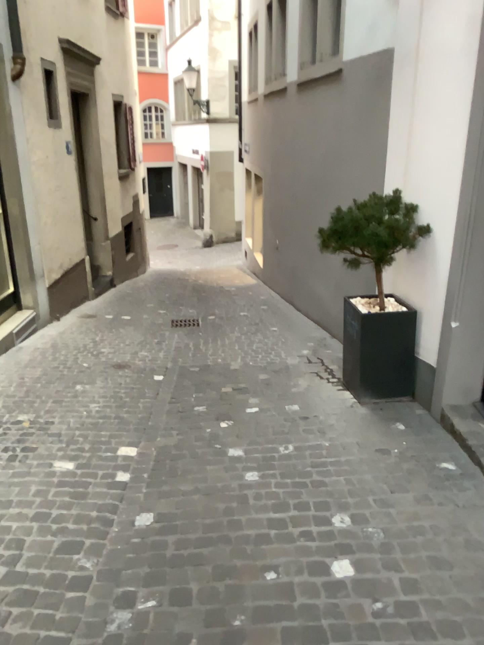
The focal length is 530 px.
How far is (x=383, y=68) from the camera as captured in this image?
14.3 ft

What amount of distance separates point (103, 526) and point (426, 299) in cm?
250

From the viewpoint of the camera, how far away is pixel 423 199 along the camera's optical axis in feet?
12.2

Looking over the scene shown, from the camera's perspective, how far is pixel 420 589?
6.74ft

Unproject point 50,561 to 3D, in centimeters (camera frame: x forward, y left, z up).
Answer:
(227, 82, -103)

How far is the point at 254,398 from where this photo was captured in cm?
416

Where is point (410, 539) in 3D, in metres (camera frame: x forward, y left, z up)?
(2.35, -0.74, -0.96)

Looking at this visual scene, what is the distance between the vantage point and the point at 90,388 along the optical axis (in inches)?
171

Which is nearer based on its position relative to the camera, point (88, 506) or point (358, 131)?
point (88, 506)

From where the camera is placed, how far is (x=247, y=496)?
2752 millimetres

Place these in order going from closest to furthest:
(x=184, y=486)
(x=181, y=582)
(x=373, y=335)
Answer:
1. (x=181, y=582)
2. (x=184, y=486)
3. (x=373, y=335)

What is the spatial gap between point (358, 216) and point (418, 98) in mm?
917

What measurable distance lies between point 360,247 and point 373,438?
4.35 feet

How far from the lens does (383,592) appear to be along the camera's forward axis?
6.72 ft

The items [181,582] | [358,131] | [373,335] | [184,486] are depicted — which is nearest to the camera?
[181,582]

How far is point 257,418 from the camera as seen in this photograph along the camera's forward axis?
3.77 meters

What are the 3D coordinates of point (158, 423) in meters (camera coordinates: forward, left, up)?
(3.72, 0.59, -0.72)

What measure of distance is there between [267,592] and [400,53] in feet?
12.3

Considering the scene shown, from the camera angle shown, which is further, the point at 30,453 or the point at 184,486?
the point at 30,453

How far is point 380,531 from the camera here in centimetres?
241

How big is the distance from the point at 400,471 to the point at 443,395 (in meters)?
0.79

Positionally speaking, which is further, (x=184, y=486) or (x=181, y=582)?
(x=184, y=486)

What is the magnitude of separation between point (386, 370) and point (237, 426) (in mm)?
1186
